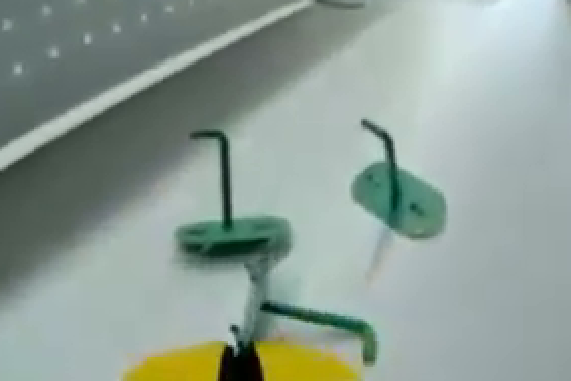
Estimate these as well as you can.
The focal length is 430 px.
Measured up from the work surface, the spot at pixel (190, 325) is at 0 in.
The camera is 5 in above the work surface.
